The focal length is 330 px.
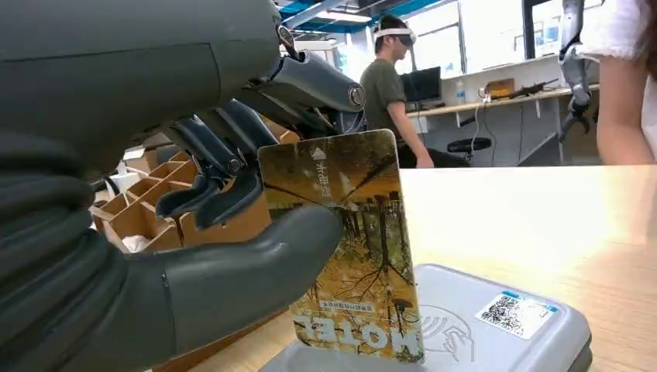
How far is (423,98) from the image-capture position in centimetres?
275.9

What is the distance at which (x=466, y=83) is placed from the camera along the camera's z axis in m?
2.534
